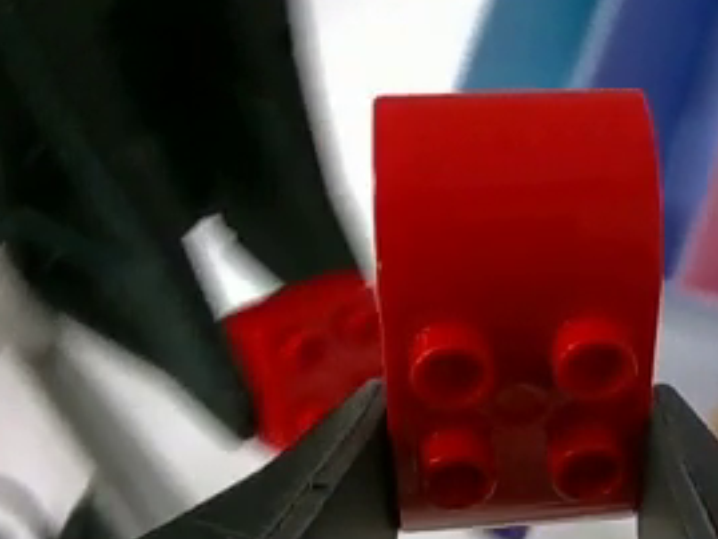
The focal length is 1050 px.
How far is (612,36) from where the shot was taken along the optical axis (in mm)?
421

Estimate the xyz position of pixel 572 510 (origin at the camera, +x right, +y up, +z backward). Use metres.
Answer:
(0.027, -0.031, -0.131)

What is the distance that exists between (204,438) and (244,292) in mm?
94

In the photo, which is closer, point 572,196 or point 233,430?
point 572,196

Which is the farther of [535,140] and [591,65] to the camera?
[591,65]

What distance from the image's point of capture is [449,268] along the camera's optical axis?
4.56 inches

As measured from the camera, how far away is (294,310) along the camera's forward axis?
23.0 centimetres

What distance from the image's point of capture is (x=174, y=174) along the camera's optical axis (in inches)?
11.23

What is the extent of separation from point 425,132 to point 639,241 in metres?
0.027

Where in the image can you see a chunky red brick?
(513, 276)

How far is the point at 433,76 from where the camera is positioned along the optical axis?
0.602m

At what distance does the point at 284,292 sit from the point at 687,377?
250 mm

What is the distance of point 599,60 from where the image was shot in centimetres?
42.0

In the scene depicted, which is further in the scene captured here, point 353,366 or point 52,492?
point 52,492

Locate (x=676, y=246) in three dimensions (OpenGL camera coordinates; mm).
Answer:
(138, 10, -444)

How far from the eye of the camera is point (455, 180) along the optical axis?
0.114 metres

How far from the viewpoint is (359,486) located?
0.380 feet

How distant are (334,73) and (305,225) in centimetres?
43.5
